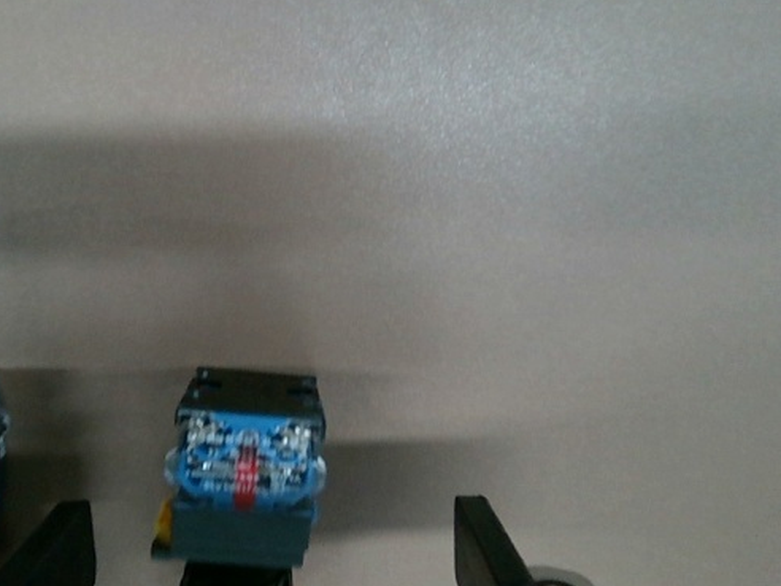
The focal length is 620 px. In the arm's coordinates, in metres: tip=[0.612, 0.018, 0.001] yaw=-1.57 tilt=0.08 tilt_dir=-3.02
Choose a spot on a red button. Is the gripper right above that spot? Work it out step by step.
Red button: at (245, 458)
Where the gripper would land: (274, 508)
Gap right in the picture ≈ -0.006 m
Gap up in the picture ≈ 0.024 m
Picture right, in the arm's axes = (cos(yaw), sin(yaw)) = (cos(-1.57), sin(-1.57)) = (0.001, -1.000)
Picture up, in the arm's axes = (-sin(yaw), cos(yaw)) = (1.000, 0.001)
Move = gap right × picture right + gap up × picture up = -0.006 × (0.001, -1.000) + 0.024 × (1.000, 0.001) = (0.024, 0.006) m
Goal = tip + move = (0.612, 0.018) + (0.024, 0.006) = (0.636, 0.024) m
Distance to move = √(0.024² + 0.006²) = 0.025 m
Lined up (within 0.02 m)? 0.025 ≥ 0.02, so no
